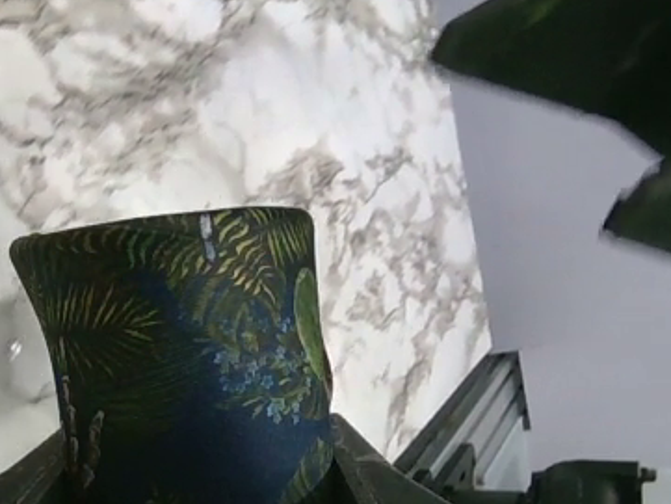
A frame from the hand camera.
(1) From the camera's point of view, is the point at (160, 437) or the point at (578, 51) farther away?
Solution: The point at (578, 51).
(2) Compute the depth of the point at (640, 419) in camera coordinates. No need to be exact.
Solution: 79 centimetres.
(3) I'm wondering how far the point at (530, 6) is from the point at (640, 419). No need to be exact.
Solution: 68 centimetres.
(4) does the camera sit more than 20 centimetres from the point at (305, 484)
Solution: No.
(5) How far away does the point at (424, 458) sit from the point where this was shot? No need to be exact.
Solution: 56 centimetres.
(6) For this image, determine the depth of the point at (530, 6). No need to be exact.
Solution: 22 centimetres.
